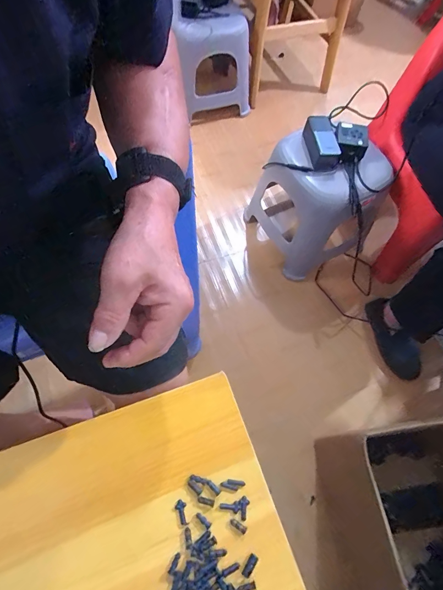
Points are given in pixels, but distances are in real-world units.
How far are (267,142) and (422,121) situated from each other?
2.098 feet

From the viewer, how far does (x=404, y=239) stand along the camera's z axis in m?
0.951

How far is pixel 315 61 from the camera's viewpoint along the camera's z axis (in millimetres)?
1556

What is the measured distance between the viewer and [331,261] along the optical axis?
112.8cm

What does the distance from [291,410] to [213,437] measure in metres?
0.598

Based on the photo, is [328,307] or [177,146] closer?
[177,146]

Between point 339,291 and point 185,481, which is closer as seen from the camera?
point 185,481

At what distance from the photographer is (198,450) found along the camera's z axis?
13.51 inches

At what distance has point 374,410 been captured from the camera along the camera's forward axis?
0.872 metres

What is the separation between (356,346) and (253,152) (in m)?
0.876

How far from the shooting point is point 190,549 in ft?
1.002

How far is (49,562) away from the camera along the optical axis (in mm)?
305

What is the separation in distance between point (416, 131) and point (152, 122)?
0.894m

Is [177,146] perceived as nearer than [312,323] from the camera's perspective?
Yes

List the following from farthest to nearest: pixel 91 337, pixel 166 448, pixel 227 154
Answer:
pixel 227 154, pixel 166 448, pixel 91 337

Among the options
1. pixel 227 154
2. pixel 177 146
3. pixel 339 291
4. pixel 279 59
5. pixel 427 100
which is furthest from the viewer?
pixel 279 59

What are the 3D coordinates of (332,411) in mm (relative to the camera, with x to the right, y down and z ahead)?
(294, 309, 883)

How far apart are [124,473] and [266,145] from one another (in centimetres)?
135.1

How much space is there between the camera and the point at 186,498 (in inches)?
12.74

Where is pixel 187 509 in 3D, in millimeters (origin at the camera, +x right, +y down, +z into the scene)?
(-33, 206, 320)

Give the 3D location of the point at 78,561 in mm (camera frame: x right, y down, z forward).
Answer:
(-131, 243, 304)

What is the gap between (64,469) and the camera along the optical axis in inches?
13.44
